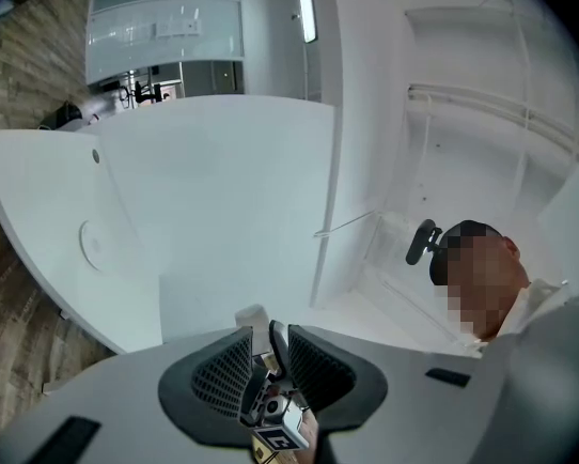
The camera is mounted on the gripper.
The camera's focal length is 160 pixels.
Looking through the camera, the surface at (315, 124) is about 104.8 cm away.
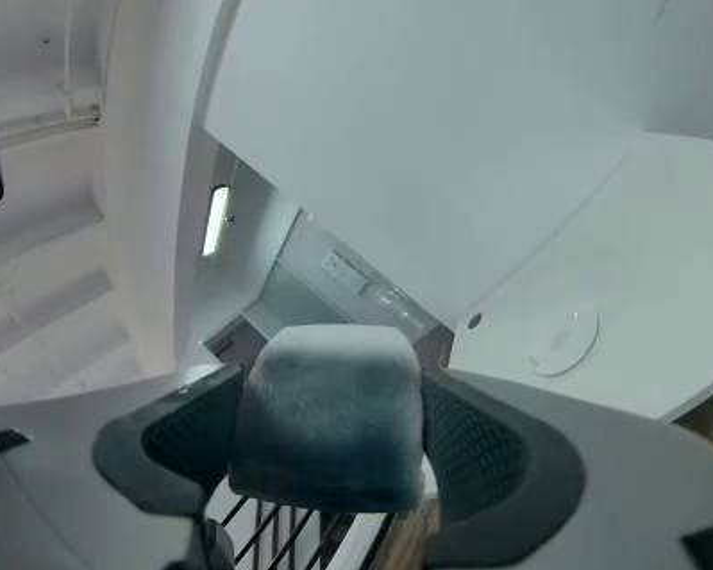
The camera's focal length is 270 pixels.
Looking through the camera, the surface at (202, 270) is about 402.8 cm away.
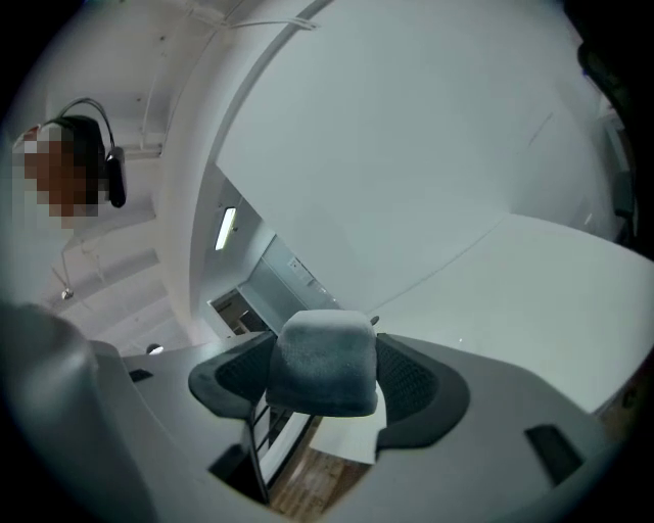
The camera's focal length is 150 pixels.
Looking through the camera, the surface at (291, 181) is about 71.7 cm away.
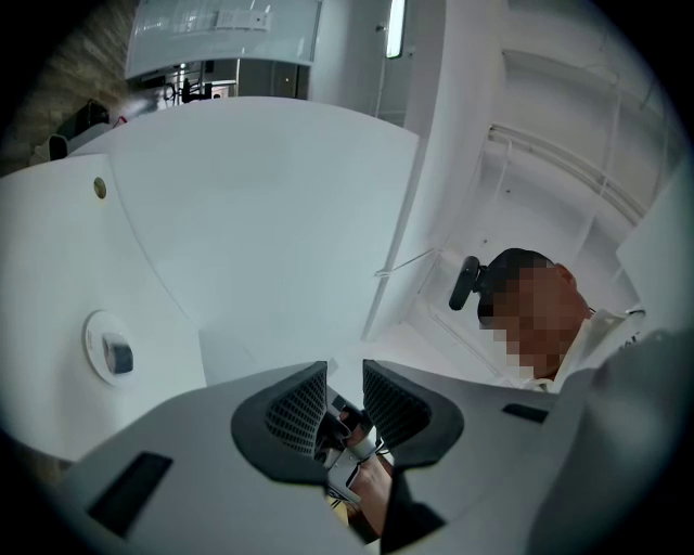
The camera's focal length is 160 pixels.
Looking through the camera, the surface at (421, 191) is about 106.1 cm away.
